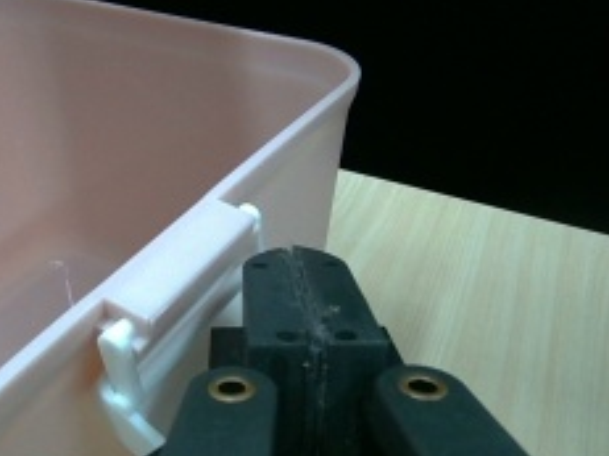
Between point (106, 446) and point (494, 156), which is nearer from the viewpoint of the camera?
point (106, 446)

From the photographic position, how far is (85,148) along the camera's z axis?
0.821ft

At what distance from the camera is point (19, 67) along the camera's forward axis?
0.761 ft

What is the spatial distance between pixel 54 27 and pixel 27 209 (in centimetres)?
9.0

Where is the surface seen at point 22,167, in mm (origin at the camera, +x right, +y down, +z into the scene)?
(-131, -28, 254)

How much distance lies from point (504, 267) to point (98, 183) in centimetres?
21.2

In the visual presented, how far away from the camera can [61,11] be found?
21.6cm

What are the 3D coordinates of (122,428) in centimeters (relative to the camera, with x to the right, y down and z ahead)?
(-2.5, 2.8, 7.6)

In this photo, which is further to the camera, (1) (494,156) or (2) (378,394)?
(1) (494,156)

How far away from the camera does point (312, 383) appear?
0.250 feet

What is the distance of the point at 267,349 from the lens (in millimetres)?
75

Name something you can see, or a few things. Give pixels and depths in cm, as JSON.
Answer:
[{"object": "white latch", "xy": [167, 299], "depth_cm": 8.7}]

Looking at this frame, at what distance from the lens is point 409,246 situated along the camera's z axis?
0.32 m

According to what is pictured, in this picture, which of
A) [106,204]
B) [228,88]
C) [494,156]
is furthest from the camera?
[494,156]

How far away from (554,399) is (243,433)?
0.22 meters

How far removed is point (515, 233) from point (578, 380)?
0.11 meters

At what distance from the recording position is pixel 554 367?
258mm

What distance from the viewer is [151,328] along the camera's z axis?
0.276 ft
